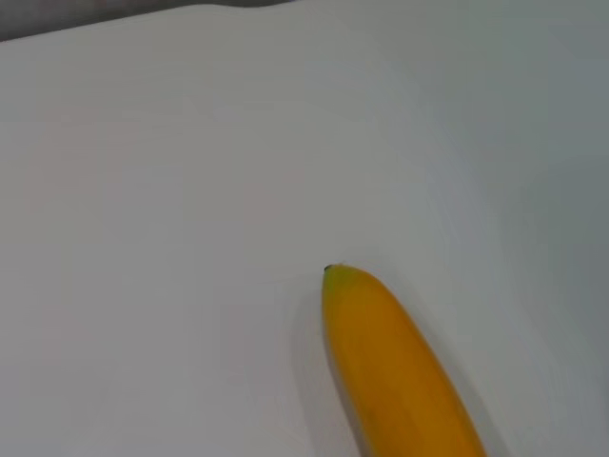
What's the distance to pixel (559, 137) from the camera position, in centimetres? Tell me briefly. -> Pixel (559, 137) is at a depth of 33.5cm.
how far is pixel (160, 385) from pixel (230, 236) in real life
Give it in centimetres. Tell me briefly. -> From pixel (230, 236) to pixel (160, 385) it is 8.8cm.
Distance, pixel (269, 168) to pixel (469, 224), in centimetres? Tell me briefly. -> Straight-line distance, pixel (269, 168) to pixel (469, 224): 11.7cm.
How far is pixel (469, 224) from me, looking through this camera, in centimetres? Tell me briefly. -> Pixel (469, 224) is at a depth of 29.7cm.
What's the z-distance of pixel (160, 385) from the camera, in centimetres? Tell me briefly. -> Seen from the camera, pixel (160, 385) lies at a depth of 25.0cm.
